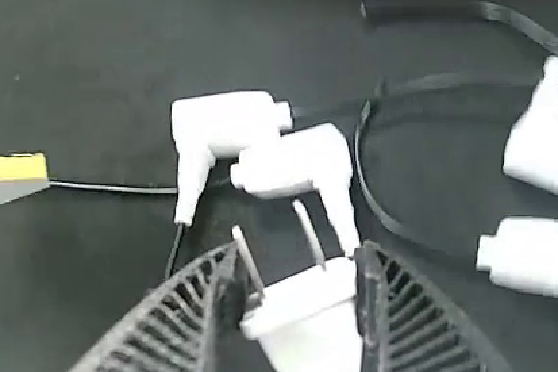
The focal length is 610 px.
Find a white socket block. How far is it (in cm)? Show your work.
Location: (555, 259)
Edge pixels: (544, 294), (552, 219)
Size in the image = √((552 - 544)² + (294 - 219)²) = 75 px
Real size ≈ 3.3 cm
Depth = focal length × real size / size in the image = 610 × 3.3 / 75 = 26.8 cm
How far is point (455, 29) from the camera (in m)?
0.334
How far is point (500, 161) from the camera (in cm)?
30.4
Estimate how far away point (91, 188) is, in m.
0.305
